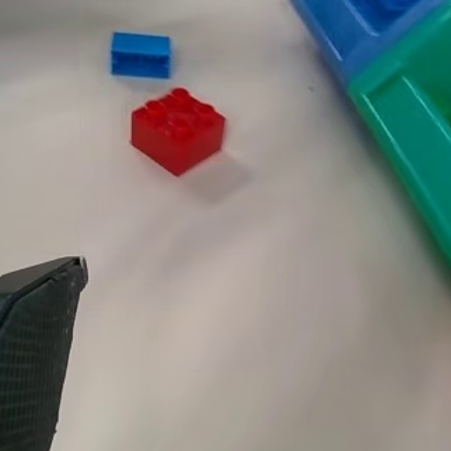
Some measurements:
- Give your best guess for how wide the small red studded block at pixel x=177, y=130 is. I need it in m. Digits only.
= 0.039
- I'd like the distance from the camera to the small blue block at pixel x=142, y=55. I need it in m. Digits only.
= 0.298
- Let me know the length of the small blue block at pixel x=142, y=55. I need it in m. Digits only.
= 0.032
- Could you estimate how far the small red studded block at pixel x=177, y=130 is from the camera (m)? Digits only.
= 0.250
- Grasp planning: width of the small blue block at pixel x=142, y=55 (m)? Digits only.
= 0.023
